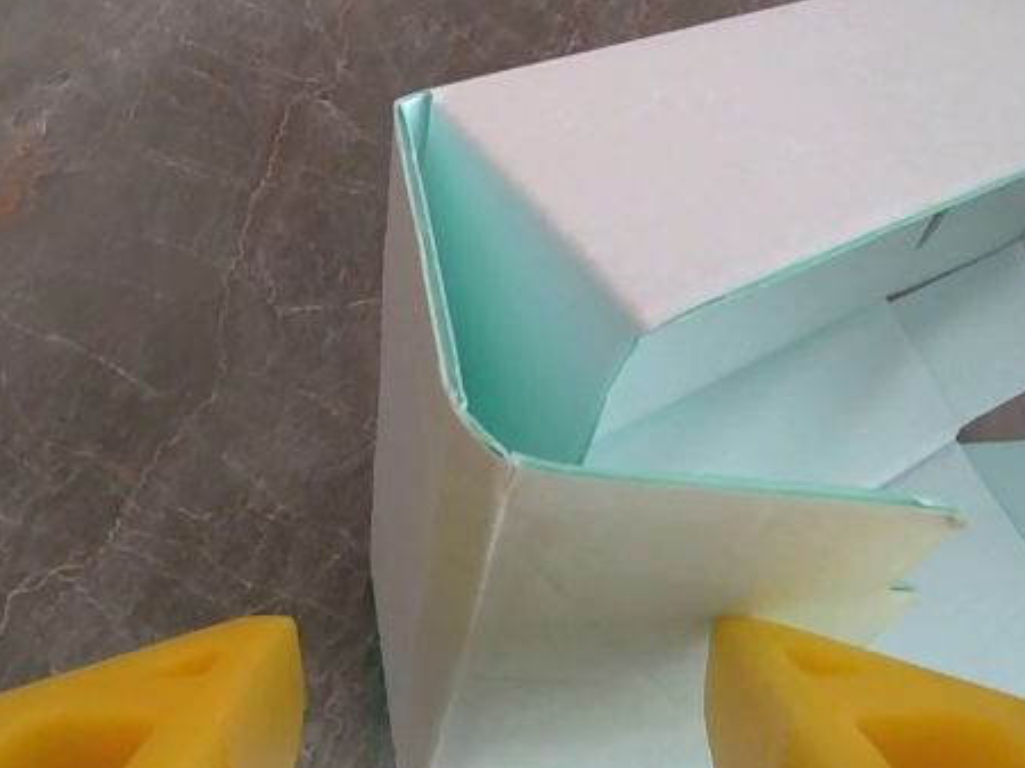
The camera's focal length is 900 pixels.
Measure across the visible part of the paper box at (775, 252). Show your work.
Physical span ≈ 7.3 cm
Endpoints: (722, 24), (867, 638)
Span in pixels = sqrt((867 - 722)^2 + (638 - 24)^2) = 631 px
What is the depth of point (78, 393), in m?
0.159
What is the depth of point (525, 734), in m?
0.115
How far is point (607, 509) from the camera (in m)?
0.075
